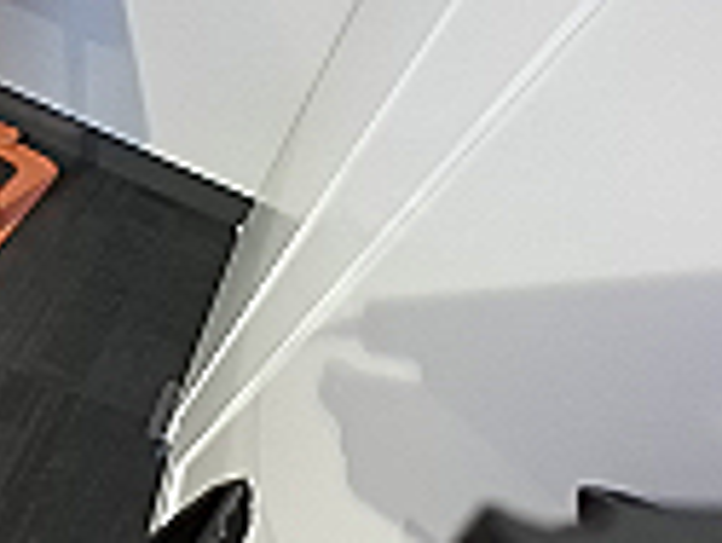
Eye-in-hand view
Quick one: depth of the spot at [118, 251]?
A. 996 mm
B. 1511 mm

A

Please give distance of the spot at [205, 291] from the spot at [60, 222].
A. 311 mm
B. 198 mm

A

The spot at [193, 95] or the spot at [216, 187], which one's closer?
A. the spot at [216, 187]
B. the spot at [193, 95]

B

The spot at [2, 124] is how far from the camera?
A. 478 mm
B. 1009 mm

B

How far is the spot at [60, 222] from where the picture was taken?
A. 2087 mm
B. 967 mm
C. 448 mm
D. 207 mm

B

